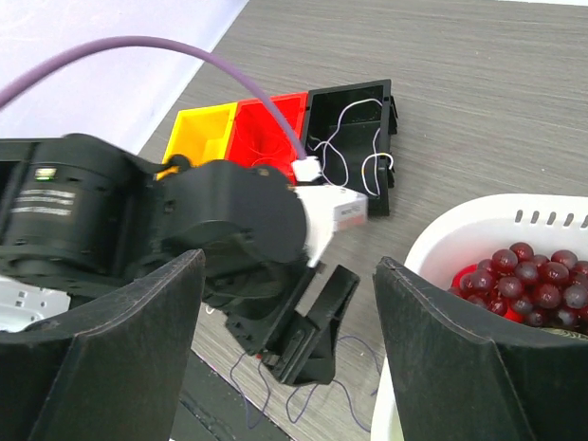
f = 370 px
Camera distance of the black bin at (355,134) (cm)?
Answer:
Depth: 57.2 cm.
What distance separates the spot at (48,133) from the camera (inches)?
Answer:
26.9 in from the camera.
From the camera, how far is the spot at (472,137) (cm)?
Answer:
The camera is 50.4 cm from the spot at (472,137).
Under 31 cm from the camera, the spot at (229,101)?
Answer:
no
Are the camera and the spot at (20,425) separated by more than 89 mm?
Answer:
no
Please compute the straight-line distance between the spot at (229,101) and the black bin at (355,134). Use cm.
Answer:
Looks like 28.4 cm.
